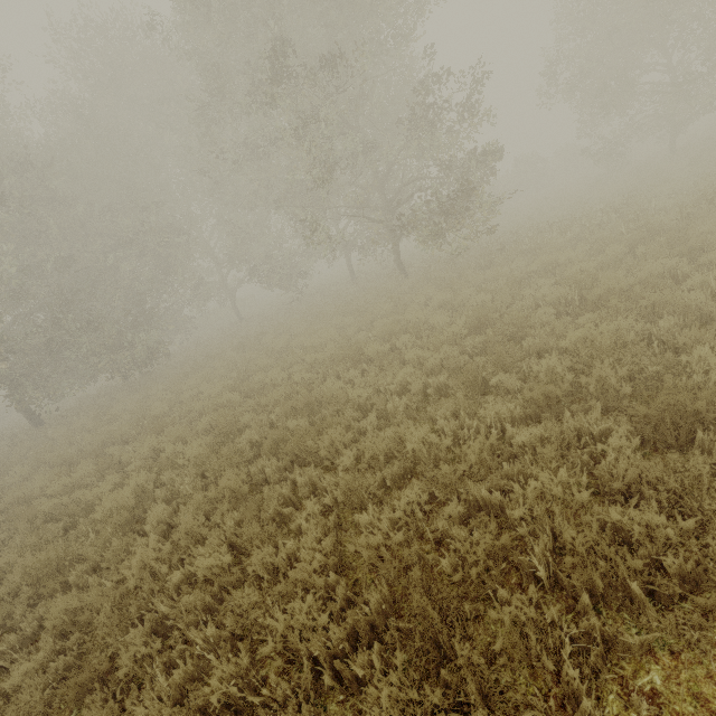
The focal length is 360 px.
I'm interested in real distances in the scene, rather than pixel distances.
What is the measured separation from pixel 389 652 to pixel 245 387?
7880mm

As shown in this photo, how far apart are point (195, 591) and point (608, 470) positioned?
4.46 metres

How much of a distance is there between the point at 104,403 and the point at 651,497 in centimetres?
2012

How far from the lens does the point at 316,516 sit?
489cm

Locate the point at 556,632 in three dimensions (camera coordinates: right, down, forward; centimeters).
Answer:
(138, 191, 249)

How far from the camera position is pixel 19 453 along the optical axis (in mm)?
13930

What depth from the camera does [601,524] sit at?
3.11 metres

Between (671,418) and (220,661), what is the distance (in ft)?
16.4

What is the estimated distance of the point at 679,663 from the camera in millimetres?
2297

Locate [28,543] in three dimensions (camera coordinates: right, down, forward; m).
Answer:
(-5.73, 3.22, 6.23)

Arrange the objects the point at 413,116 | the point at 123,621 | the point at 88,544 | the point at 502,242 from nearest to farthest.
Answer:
the point at 123,621 → the point at 88,544 → the point at 413,116 → the point at 502,242

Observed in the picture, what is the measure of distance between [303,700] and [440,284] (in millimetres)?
12193

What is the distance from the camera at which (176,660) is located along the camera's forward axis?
329 cm

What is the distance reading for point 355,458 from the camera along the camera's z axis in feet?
18.5

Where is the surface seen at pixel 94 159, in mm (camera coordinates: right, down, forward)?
(-13189, -9941, 17922)

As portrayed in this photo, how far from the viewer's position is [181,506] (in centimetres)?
575

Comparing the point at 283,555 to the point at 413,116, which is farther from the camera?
the point at 413,116

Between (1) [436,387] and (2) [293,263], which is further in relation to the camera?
(2) [293,263]

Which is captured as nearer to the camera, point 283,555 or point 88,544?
point 283,555

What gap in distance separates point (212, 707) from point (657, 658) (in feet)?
10.4

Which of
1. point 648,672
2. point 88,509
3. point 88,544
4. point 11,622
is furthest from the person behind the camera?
point 88,509

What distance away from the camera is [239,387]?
10.5 metres

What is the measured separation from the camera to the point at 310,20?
1309 centimetres
